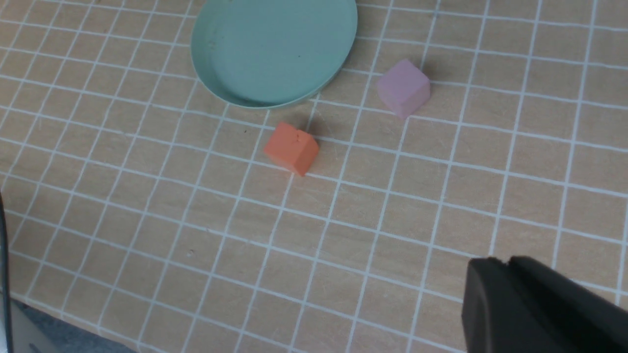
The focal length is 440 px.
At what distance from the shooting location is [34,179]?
0.522m

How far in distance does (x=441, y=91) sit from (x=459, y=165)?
8.1cm

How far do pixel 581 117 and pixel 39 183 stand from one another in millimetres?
577

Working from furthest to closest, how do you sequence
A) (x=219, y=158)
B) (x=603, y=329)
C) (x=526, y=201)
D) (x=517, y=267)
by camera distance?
(x=219, y=158) → (x=526, y=201) → (x=517, y=267) → (x=603, y=329)

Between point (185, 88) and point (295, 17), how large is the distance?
15.1 centimetres

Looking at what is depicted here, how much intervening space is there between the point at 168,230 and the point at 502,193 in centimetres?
33.0

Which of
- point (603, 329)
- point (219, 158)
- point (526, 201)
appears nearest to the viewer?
point (603, 329)

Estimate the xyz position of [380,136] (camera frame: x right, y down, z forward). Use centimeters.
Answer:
(6.5, -4.5, 44.6)

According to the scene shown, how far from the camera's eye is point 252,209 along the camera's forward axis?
1.476 ft

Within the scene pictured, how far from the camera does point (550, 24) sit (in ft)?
1.454

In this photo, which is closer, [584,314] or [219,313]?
[584,314]

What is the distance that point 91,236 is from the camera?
481 millimetres

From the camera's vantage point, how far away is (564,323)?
8.8 centimetres

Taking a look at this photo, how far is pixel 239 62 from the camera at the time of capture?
508 mm

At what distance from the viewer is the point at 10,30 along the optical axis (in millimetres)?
610

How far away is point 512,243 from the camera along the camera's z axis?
0.387 metres

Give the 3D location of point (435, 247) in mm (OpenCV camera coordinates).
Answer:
(107, 60, 400)

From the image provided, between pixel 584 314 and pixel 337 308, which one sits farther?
pixel 337 308

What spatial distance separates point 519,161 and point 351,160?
0.507ft

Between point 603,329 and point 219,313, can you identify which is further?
point 219,313

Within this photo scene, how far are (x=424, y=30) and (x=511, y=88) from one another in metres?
0.111

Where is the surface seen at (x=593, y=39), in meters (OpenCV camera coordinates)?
(0.267, -0.136, 0.429)

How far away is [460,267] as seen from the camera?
0.390 metres
